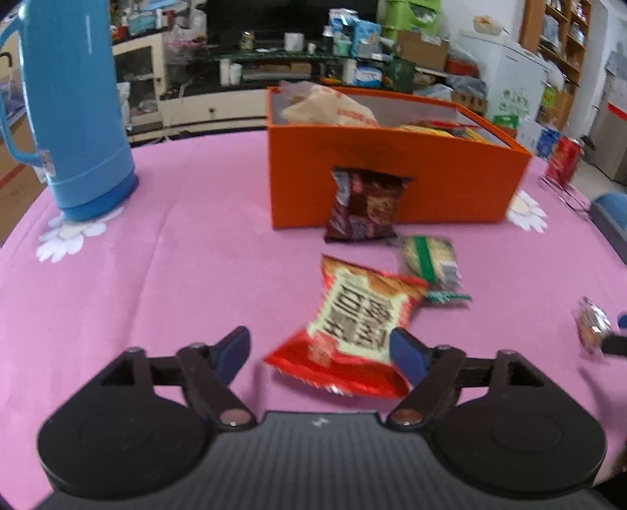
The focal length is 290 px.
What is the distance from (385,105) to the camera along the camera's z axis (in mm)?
357

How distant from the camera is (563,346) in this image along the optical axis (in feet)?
0.642

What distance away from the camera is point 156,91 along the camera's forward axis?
4.011 feet

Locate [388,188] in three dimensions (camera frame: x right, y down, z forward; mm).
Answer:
(54, -60, 232)

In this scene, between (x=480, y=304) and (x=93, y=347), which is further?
(x=480, y=304)

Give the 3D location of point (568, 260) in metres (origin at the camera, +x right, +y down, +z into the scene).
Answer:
(0.330, -0.001, 0.289)

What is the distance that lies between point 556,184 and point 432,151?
0.472 m

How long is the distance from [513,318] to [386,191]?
162mm

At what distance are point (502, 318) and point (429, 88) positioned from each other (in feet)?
5.615

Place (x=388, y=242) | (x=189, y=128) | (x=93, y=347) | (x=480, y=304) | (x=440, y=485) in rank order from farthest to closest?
(x=189, y=128) → (x=388, y=242) → (x=480, y=304) → (x=93, y=347) → (x=440, y=485)

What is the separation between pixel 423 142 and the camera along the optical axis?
0.751ft

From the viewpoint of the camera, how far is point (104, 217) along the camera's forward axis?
28.0 cm

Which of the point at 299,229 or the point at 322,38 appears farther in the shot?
the point at 322,38

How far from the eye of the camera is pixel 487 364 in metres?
0.087

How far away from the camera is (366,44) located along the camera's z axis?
1.264m

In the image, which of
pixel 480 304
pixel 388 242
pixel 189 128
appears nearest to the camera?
pixel 480 304

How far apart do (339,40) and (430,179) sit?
59.17 inches

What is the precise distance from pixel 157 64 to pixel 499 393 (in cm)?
178.7

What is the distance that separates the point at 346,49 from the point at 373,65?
0.573 ft

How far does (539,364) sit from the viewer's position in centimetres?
18.6

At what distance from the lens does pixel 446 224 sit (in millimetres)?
309

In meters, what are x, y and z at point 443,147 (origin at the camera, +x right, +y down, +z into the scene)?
(0.109, -0.103, 0.234)

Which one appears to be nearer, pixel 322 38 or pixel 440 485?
pixel 440 485
